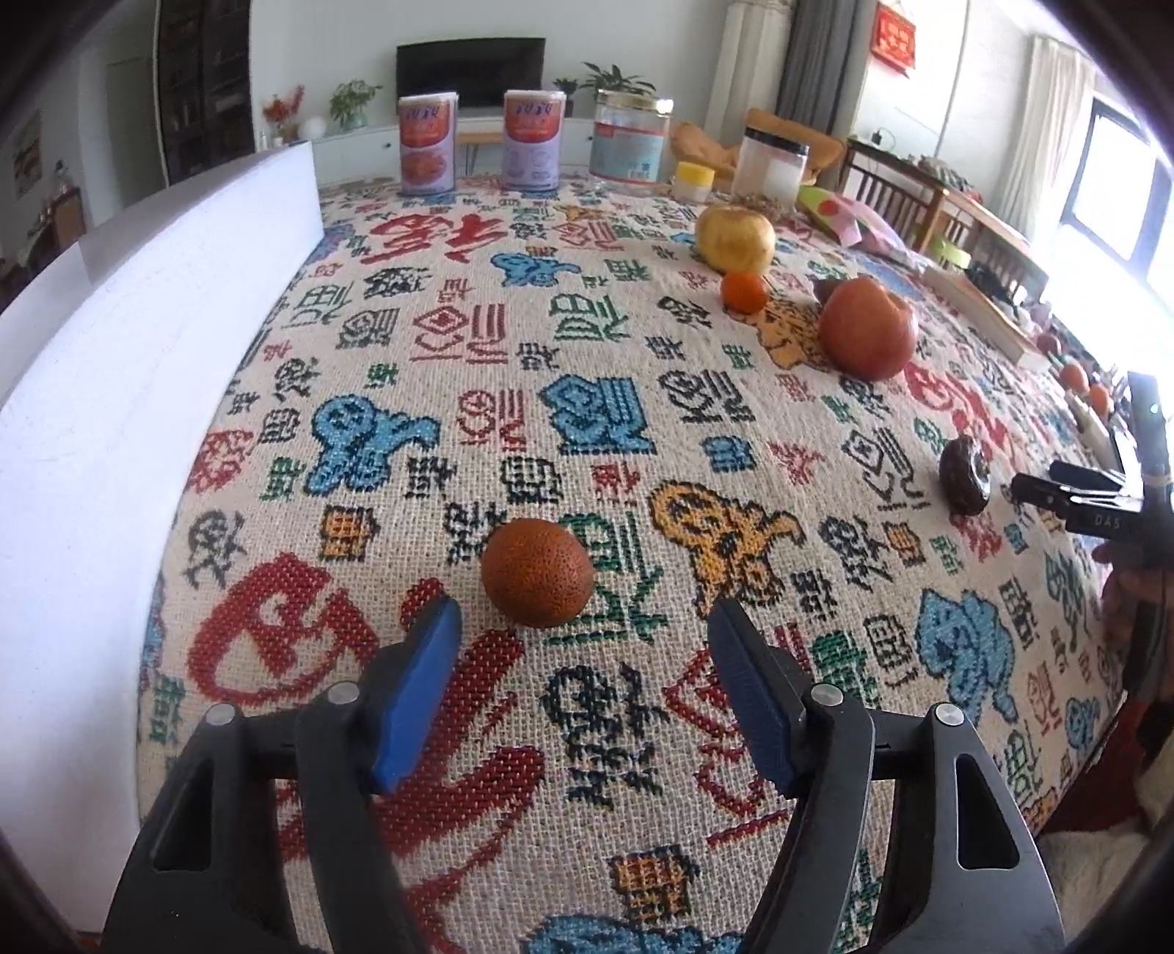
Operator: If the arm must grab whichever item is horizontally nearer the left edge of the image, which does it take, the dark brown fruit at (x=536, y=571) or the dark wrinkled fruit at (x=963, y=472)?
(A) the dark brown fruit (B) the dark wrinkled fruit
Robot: (A)
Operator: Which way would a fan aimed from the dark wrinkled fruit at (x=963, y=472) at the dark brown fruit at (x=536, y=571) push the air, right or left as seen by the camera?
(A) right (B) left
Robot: (B)
